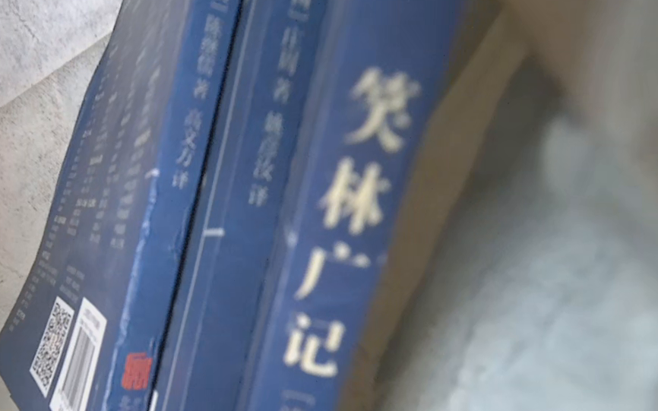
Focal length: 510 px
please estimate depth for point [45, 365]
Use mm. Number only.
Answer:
109
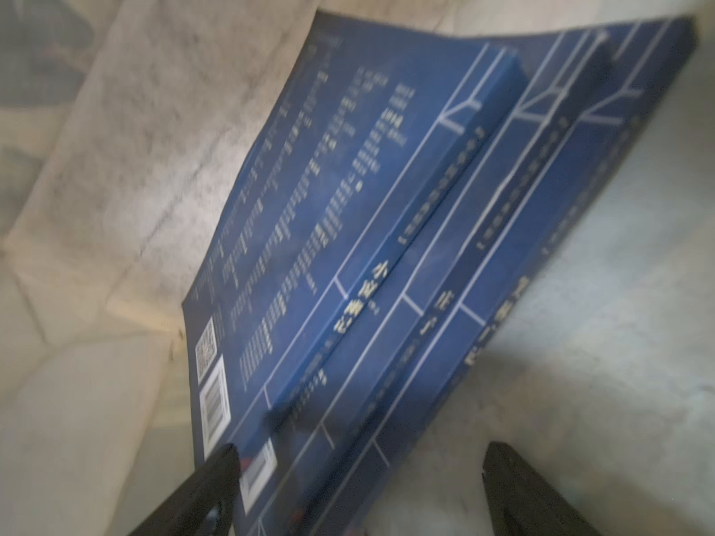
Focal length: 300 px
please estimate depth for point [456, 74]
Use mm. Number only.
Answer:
89
